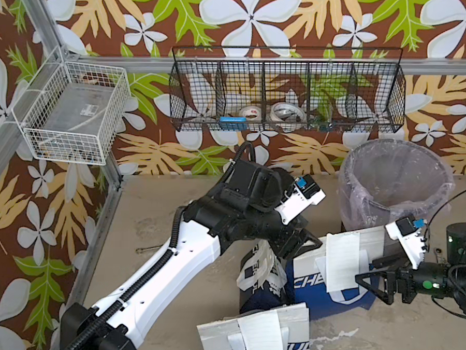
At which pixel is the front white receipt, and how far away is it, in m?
(261, 333), 0.678 m
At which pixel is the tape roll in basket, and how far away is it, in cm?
(286, 114), 98.9 cm
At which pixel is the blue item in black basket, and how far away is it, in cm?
(227, 122), 91.8 cm
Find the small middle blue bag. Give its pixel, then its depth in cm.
(262, 296), 84.3 cm
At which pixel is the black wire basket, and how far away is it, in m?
(220, 88), 0.985 m
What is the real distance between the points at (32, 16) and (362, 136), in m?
0.881
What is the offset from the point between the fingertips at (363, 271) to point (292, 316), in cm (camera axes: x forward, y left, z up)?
-6.6, 14.1, -6.9
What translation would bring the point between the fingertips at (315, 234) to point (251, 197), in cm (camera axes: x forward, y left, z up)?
-13.8, 11.9, 6.7
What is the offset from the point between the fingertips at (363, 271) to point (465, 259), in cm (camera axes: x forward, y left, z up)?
-14.3, -12.8, 4.1
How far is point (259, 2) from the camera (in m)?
0.850
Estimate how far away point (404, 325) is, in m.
0.927
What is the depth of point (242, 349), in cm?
69.2
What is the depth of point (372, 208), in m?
0.812
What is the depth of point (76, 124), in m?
0.837
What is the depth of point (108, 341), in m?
0.424
